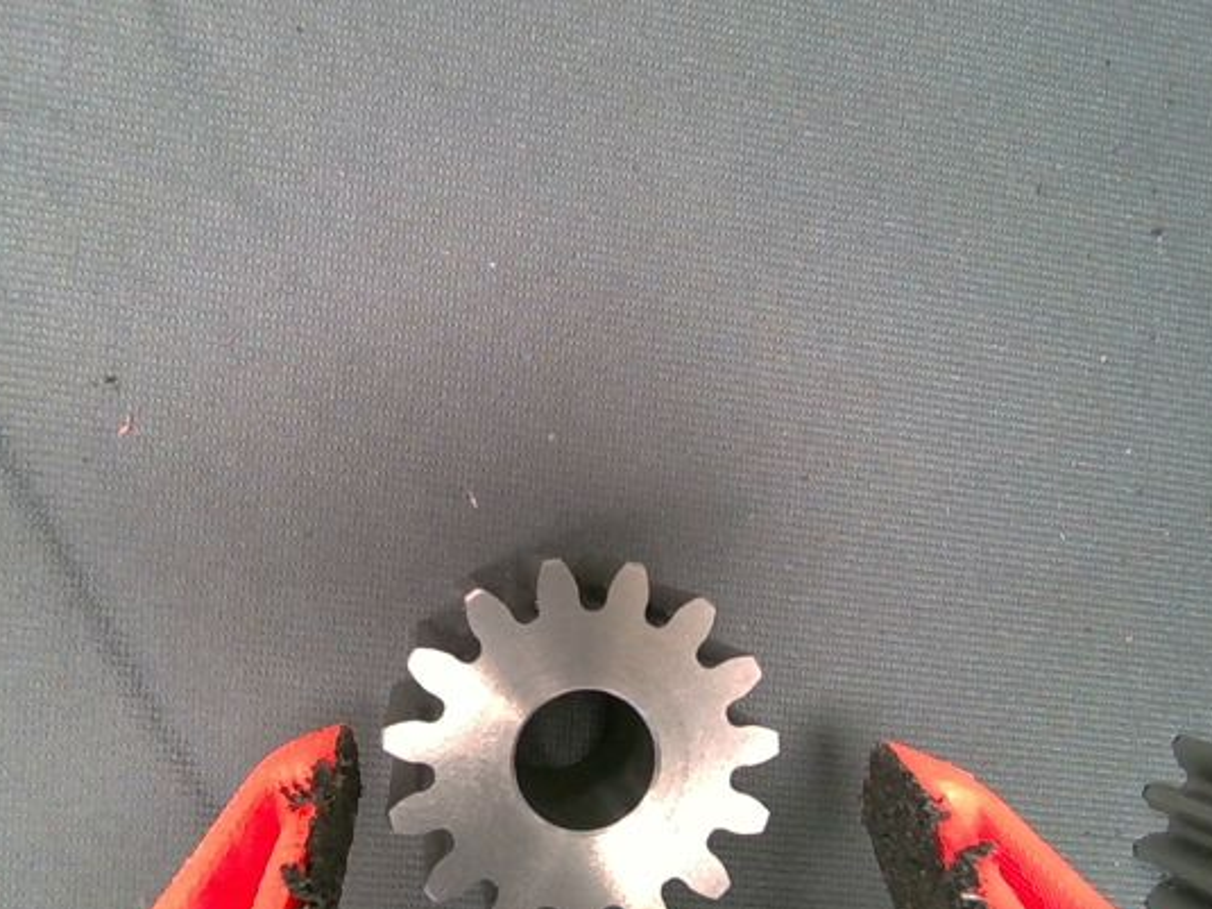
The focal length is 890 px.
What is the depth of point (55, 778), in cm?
10.9
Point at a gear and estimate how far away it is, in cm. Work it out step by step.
Pixel: (585, 871)
Endpoints: (385, 749), (733, 768)
Span in pixels = √((733 - 385)² + (768 - 749)²) = 349 px
Real span ≈ 3.6 cm
Depth = focal length × real span / span in pixels = 890 × 3.6 / 349 = 9.2 cm
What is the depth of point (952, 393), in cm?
12.1
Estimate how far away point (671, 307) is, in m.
0.116
